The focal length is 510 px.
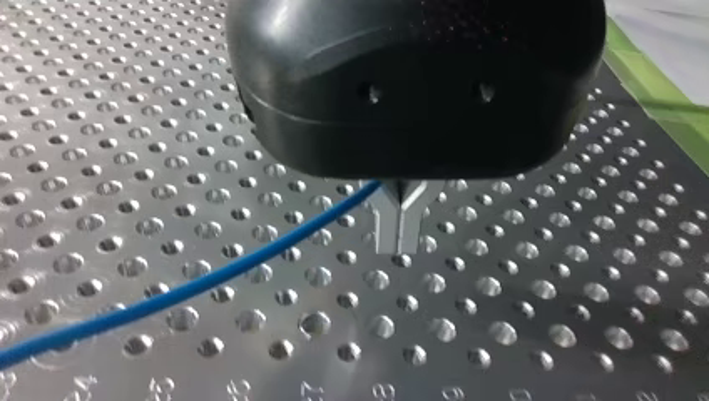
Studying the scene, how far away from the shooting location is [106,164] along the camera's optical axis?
0.204 meters

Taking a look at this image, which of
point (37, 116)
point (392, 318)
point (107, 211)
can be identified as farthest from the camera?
point (37, 116)

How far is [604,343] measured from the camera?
0.166m

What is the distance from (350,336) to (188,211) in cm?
8.2

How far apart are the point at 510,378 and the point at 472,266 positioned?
0.149 feet

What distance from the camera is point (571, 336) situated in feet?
0.545

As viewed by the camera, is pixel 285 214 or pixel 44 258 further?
pixel 285 214

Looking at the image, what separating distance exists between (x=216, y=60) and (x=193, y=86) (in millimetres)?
35

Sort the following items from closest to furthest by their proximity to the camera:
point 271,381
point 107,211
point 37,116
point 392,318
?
point 271,381 < point 392,318 < point 107,211 < point 37,116

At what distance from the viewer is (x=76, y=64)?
0.265 metres

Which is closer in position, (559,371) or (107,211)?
(559,371)

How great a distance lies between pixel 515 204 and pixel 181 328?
14.3 cm

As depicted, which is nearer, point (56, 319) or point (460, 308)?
point (56, 319)

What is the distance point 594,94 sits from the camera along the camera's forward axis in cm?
31.5

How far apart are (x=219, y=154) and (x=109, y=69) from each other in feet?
0.319

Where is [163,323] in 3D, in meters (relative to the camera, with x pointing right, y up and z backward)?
(-0.058, -0.032, -0.150)

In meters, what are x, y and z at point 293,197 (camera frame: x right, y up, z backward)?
(-0.027, 0.007, -0.203)

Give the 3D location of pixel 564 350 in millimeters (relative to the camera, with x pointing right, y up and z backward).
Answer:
(65, -42, -161)

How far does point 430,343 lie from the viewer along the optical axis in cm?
15.7

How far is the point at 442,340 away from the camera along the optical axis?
15.8 cm

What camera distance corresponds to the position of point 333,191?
209 millimetres

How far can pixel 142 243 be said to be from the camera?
174mm

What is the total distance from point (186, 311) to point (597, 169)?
199mm
